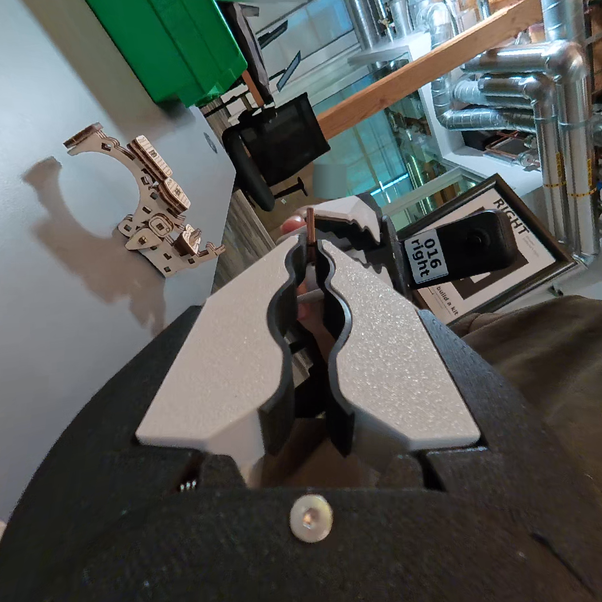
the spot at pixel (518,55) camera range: 87.0 inches.
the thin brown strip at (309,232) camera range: 5.3 inches.
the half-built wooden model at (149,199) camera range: 7.6 inches.
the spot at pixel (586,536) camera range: 2.1 inches.
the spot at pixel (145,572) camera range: 1.9 inches.
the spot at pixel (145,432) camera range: 2.7 inches.
